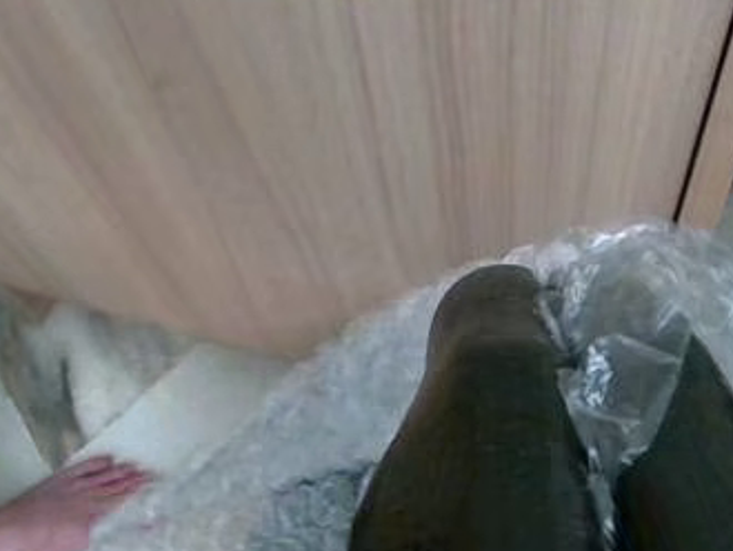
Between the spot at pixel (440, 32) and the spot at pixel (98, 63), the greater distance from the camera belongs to the spot at pixel (98, 63).
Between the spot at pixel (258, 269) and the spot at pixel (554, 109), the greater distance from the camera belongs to the spot at pixel (258, 269).
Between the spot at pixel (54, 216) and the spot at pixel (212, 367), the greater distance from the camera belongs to the spot at pixel (212, 367).
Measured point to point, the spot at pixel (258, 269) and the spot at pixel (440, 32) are 0.309 m apart.
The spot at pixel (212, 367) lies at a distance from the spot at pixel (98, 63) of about 0.434 m.
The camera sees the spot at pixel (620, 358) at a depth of 0.072 m.
